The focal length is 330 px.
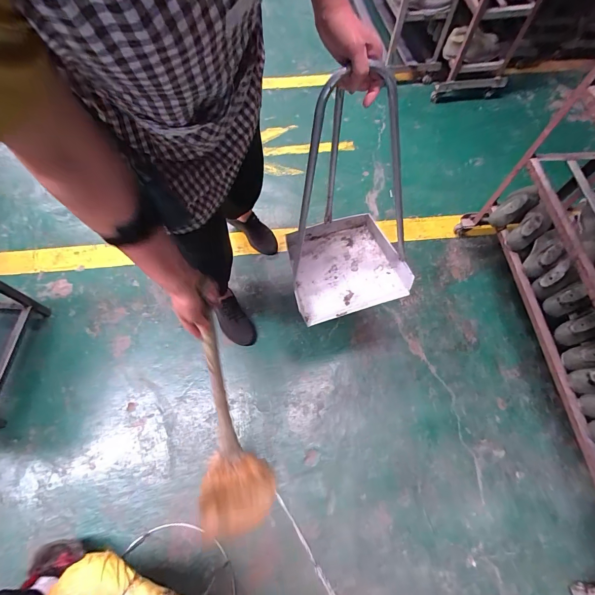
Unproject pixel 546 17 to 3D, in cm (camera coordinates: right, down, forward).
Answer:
(120.4, -135.7, 161.2)

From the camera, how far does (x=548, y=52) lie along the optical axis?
1.91 metres

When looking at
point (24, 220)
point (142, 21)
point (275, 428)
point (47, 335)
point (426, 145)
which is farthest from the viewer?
point (426, 145)

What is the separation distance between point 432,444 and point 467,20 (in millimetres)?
1773

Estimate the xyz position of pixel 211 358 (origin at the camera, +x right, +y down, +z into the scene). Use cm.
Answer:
(-17.5, 12.4, 67.7)

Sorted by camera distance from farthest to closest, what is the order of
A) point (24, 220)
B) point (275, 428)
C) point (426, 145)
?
point (426, 145)
point (24, 220)
point (275, 428)

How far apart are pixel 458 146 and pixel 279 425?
1.59 meters

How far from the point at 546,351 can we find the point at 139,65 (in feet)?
3.93

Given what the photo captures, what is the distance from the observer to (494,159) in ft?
5.36

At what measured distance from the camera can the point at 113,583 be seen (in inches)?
22.45

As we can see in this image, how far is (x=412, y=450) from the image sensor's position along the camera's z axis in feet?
3.44

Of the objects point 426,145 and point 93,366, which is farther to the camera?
point 426,145

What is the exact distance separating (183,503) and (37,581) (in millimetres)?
345

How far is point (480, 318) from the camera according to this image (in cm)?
123.5

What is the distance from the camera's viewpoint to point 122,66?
0.822ft

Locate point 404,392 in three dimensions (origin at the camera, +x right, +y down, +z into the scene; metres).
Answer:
(0.362, 0.322, 1.128)

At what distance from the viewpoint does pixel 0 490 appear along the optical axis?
100.4 cm

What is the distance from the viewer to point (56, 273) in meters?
1.31

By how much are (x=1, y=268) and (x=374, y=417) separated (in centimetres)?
150.1

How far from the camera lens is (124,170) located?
41.3cm

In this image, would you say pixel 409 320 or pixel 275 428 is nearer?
pixel 275 428

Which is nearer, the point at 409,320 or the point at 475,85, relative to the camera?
the point at 409,320

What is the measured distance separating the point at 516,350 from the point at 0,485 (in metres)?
1.73
